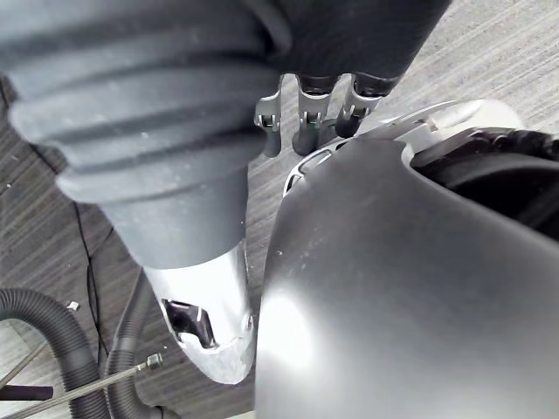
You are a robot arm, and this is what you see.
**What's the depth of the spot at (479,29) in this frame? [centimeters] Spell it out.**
Forty-six centimetres.

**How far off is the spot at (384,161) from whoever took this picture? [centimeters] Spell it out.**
Nine centimetres.

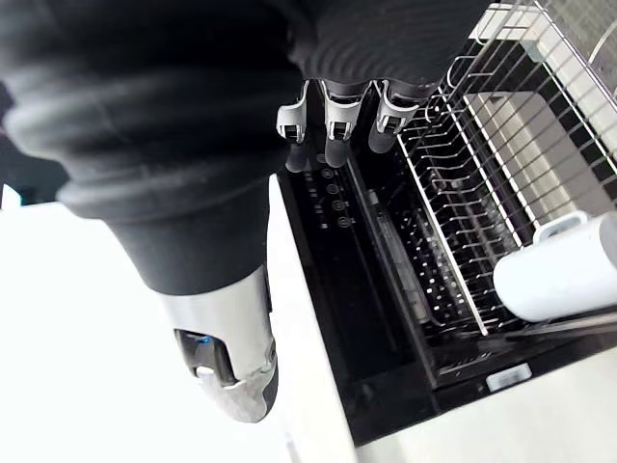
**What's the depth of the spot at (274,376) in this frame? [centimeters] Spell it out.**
Eight centimetres.

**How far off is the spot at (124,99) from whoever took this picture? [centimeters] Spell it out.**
Four centimetres.

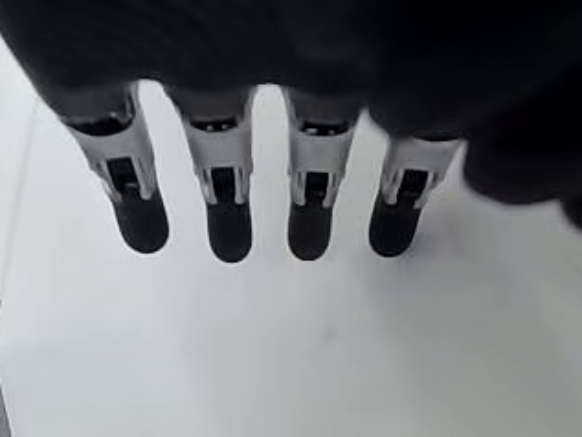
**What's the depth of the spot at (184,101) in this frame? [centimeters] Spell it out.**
Ten centimetres.

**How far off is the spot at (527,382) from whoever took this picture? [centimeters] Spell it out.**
Ten centimetres.

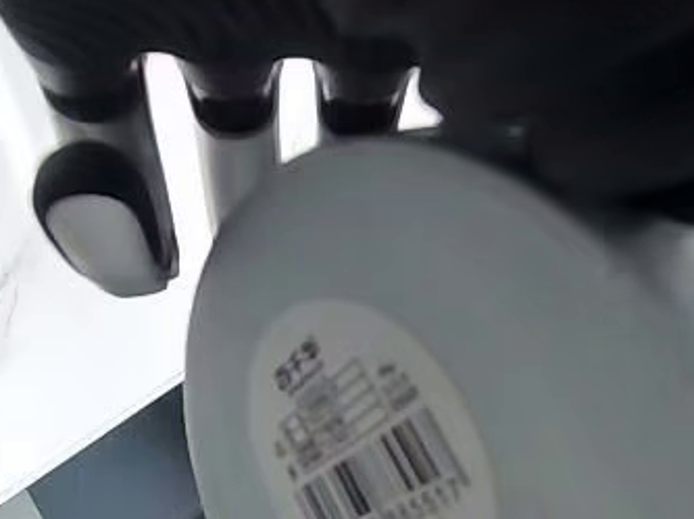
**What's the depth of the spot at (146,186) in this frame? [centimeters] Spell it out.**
Eleven centimetres.

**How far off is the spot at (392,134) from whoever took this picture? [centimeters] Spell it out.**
Eight centimetres.

